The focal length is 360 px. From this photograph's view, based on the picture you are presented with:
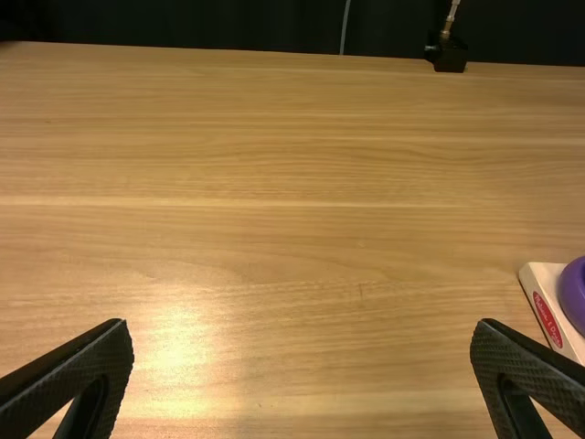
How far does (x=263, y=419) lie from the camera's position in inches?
7.38

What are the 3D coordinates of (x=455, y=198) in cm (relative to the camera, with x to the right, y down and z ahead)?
(14.7, -1.7, 32.8)

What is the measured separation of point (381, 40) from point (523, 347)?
599 millimetres

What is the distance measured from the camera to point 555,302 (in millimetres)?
229

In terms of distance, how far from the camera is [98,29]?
0.556m

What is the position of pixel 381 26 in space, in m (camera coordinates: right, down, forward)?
(0.135, -0.302, 0.559)

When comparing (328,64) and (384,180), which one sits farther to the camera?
(328,64)

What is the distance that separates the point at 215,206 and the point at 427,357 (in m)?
0.195

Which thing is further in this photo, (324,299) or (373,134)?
(373,134)

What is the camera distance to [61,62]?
0.492 meters

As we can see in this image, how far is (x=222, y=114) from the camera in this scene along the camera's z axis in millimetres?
412

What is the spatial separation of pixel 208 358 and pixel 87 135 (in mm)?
283

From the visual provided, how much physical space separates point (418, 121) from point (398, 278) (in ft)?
0.801

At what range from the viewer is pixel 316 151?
371 mm

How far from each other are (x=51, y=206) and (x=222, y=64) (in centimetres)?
32.4

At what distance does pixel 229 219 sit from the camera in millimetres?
293

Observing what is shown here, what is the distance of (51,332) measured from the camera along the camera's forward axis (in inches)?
8.45

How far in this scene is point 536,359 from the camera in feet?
0.213

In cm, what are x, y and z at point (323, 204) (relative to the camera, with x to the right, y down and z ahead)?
(2.4, -1.2, 31.2)

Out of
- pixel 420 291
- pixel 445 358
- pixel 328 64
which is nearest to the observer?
pixel 445 358

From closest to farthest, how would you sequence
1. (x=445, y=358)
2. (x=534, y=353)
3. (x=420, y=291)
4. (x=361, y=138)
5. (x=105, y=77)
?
(x=534, y=353) < (x=445, y=358) < (x=420, y=291) < (x=361, y=138) < (x=105, y=77)

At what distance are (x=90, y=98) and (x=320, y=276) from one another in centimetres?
36.3

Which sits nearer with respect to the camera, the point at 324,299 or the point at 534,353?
the point at 534,353
